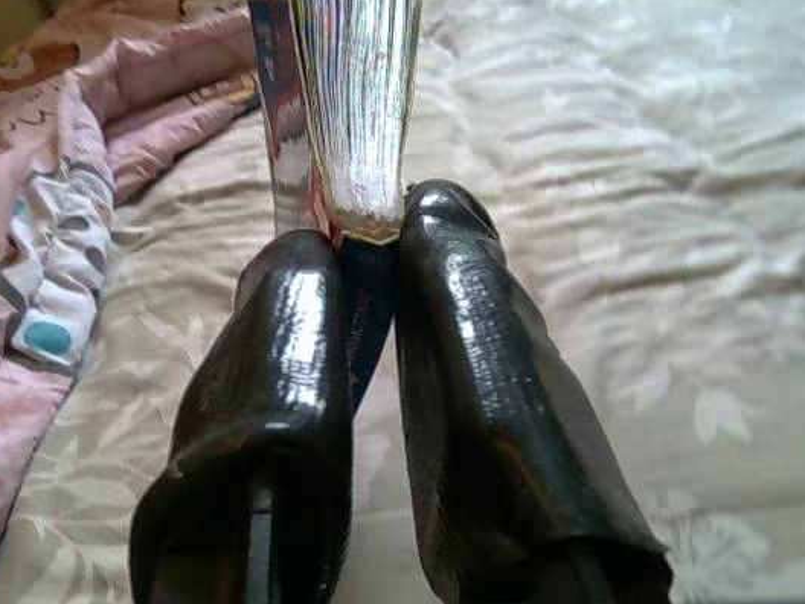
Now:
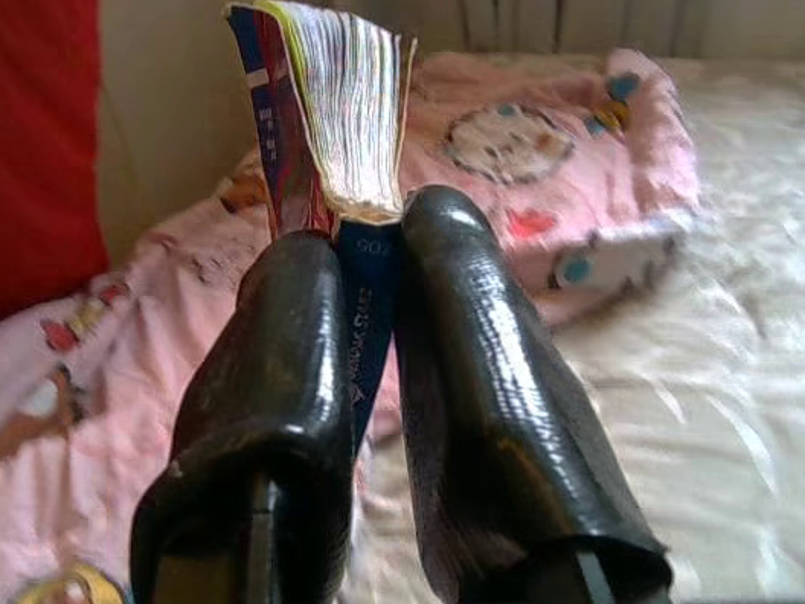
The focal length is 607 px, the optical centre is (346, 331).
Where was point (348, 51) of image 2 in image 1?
moved
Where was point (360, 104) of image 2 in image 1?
moved
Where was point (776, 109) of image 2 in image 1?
out of view
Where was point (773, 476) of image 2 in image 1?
[469, 119]
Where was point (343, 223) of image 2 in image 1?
on the gripper
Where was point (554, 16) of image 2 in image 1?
out of view
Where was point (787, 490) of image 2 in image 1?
[479, 123]
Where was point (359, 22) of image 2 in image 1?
out of view
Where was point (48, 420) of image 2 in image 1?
out of view
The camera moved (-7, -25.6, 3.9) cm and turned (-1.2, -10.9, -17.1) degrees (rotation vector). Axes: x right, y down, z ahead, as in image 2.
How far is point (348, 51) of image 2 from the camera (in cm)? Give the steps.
Match in image 1: it moved, so can't triangulate
Depth ≈ 12.7 cm
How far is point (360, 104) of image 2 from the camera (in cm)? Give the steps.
Match in image 1: it moved, so can't triangulate
Depth ≈ 12.1 cm
